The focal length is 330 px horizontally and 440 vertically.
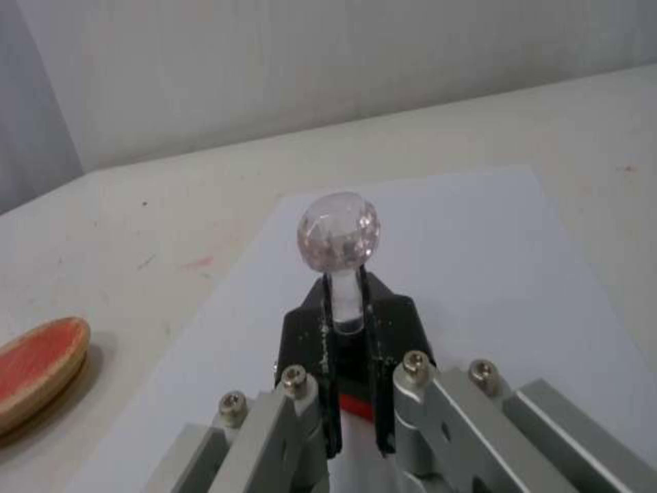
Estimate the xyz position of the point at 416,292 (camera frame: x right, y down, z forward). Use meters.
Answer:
(0.047, 0.018, 0.179)

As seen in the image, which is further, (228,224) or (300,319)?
(228,224)

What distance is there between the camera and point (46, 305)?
0.25 meters

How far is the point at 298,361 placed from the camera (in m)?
0.10

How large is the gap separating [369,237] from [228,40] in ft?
1.63

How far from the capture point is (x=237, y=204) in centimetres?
32.9

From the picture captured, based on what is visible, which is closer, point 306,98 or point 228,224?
point 228,224

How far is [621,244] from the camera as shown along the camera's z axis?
174 mm

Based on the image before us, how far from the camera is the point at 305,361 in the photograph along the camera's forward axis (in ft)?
0.32

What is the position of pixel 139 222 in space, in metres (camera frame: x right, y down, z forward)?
(-0.199, -0.021, 0.347)

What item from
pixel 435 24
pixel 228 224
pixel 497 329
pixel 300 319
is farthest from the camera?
pixel 435 24

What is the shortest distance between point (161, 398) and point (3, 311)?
0.652 ft

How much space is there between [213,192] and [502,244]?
11.62 inches

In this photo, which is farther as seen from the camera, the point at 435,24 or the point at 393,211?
the point at 435,24

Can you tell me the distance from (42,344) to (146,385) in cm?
6.9

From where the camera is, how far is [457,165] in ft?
0.96

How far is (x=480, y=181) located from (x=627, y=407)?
0.17 meters

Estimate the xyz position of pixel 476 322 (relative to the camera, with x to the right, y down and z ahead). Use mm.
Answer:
(69, 26, 154)

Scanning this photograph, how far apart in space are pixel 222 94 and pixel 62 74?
1.121 ft

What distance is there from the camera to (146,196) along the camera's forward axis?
41.0cm

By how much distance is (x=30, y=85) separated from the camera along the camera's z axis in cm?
64.4

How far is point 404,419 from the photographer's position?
3.40 inches

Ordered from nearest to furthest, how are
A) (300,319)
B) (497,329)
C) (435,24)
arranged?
1. (300,319)
2. (497,329)
3. (435,24)
